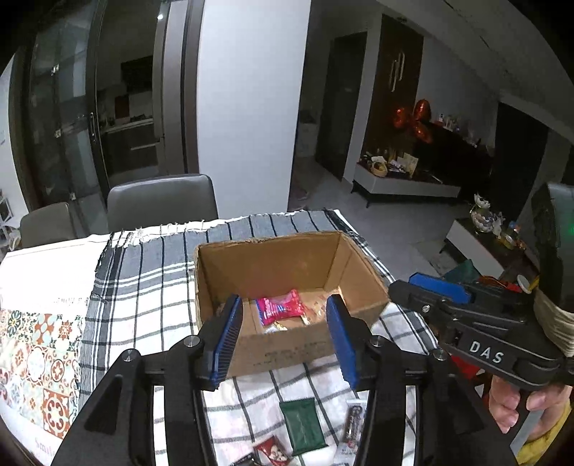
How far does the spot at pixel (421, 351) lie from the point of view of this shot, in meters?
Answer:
0.334 m
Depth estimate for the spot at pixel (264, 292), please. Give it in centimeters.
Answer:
39.2 cm
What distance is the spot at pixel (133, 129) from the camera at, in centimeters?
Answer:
224.2 cm
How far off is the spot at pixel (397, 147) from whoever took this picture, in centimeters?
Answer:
222.9 cm
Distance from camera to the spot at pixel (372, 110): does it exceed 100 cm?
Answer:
yep
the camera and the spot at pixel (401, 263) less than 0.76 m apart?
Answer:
nope
